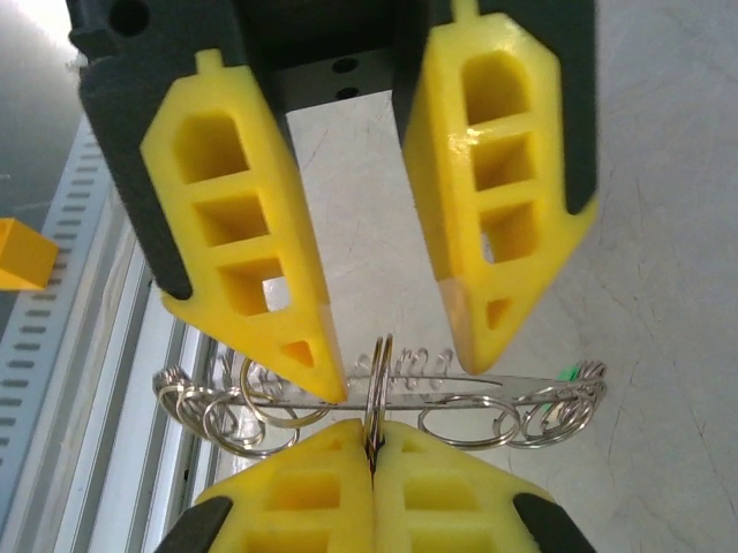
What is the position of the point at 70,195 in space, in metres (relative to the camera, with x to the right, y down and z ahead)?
(-0.207, -0.059, 0.318)

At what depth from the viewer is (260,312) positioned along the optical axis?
0.086 metres

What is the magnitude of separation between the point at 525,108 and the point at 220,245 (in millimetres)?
55

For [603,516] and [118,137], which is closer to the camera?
[118,137]

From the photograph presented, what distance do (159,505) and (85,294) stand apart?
140 mm

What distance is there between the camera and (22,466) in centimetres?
25.3

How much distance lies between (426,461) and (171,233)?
0.182ft

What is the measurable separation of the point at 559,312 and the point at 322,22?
222mm

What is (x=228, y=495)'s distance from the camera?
2.54 inches

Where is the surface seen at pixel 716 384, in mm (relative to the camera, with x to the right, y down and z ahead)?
(189, 57, 240)

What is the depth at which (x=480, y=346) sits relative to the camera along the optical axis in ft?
0.274

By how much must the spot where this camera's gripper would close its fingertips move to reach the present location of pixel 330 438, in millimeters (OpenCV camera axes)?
(-8, -6, -10)

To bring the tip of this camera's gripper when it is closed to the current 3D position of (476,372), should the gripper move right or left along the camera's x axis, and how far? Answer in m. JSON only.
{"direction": "right", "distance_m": 0.020}

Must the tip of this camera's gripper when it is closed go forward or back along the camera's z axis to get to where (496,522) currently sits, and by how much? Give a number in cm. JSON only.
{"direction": "back", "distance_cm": 3.5}

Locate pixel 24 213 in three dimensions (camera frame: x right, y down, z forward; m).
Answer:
(-0.238, -0.045, 0.315)

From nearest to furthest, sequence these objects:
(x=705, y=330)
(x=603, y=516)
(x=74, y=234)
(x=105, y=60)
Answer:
(x=105, y=60)
(x=603, y=516)
(x=705, y=330)
(x=74, y=234)

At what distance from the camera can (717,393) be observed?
23.8 cm

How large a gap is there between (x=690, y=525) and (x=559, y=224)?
22.8 centimetres

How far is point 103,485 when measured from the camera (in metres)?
0.246

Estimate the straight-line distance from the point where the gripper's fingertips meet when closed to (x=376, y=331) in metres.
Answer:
0.173

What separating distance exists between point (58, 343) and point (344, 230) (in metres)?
0.191

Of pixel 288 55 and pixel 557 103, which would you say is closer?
pixel 557 103

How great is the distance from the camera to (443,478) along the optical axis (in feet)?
0.231

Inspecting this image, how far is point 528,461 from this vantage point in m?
0.233

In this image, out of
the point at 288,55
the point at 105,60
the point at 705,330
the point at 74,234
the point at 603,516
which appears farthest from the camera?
the point at 74,234

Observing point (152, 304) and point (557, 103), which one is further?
point (152, 304)

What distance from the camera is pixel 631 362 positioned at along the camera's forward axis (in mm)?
248
